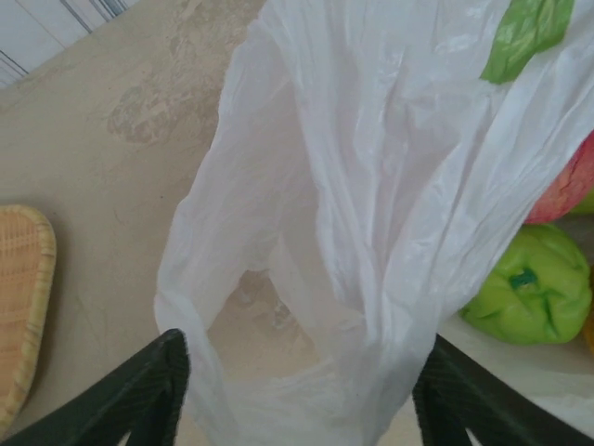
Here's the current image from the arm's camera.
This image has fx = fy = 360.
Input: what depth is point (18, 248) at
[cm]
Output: 31.5 cm
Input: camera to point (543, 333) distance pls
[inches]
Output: 7.0 in
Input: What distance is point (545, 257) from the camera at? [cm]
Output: 17.9 cm
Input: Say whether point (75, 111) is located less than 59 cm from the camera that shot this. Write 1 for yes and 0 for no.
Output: 1
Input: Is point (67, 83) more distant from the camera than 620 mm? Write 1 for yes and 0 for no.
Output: 0
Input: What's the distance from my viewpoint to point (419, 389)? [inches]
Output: 3.5 in
